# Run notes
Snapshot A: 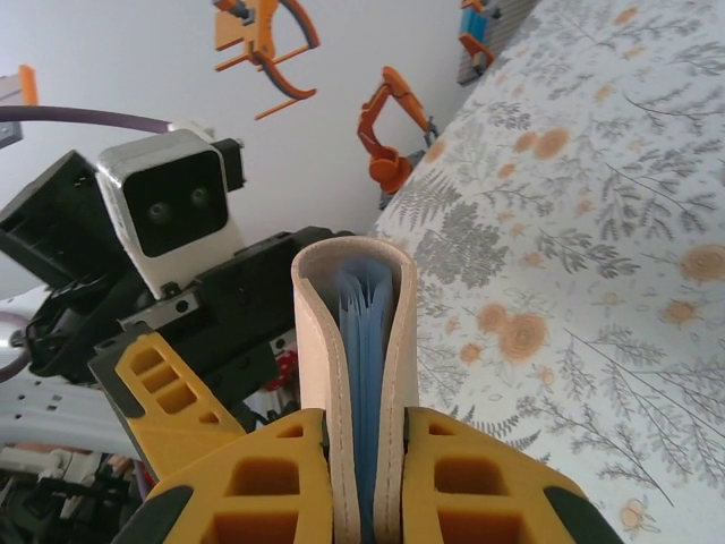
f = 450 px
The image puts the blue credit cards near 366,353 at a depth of 90 millimeters.
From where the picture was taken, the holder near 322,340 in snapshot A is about 86 millimeters away.
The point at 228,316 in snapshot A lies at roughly 215 millimeters from the camera.
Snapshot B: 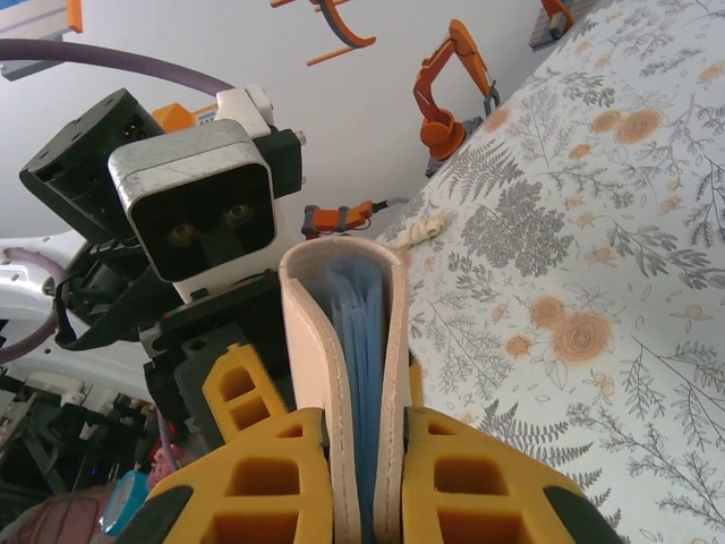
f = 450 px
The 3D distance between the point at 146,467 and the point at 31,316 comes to 670 millimeters.
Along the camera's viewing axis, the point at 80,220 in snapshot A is 235 millimeters out.
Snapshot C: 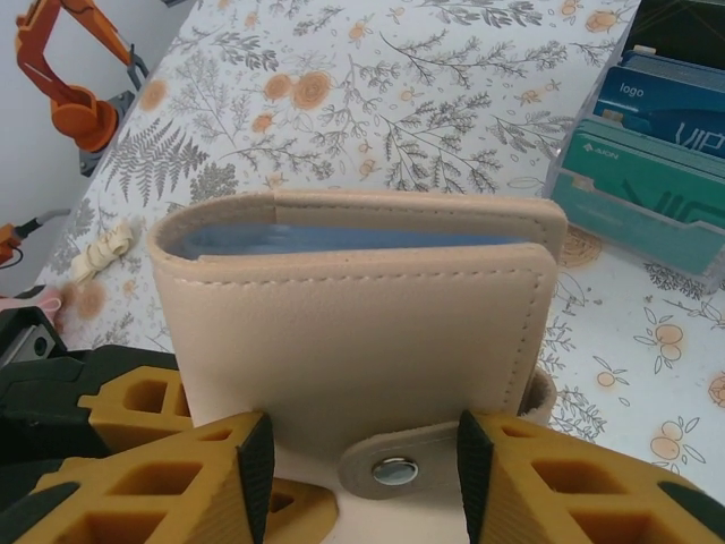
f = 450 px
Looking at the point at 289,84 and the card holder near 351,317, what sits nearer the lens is the card holder near 351,317.
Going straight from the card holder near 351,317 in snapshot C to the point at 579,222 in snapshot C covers 244 millimeters.
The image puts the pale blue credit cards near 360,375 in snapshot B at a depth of 89 millimeters.
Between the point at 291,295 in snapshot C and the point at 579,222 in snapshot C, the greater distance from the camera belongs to the point at 579,222 in snapshot C.
